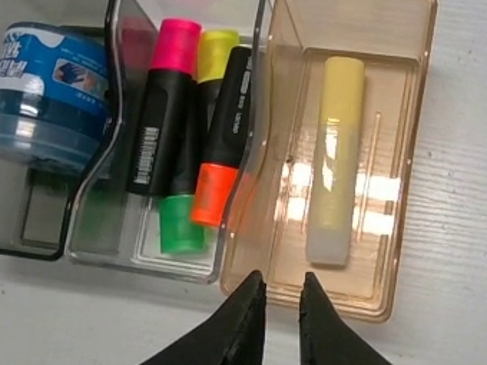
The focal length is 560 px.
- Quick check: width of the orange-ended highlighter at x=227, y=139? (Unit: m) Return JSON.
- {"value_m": 0.020}
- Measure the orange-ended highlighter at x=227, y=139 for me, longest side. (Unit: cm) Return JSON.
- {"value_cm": 10.4}
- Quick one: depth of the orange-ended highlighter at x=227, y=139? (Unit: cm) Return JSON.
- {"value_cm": 30.7}
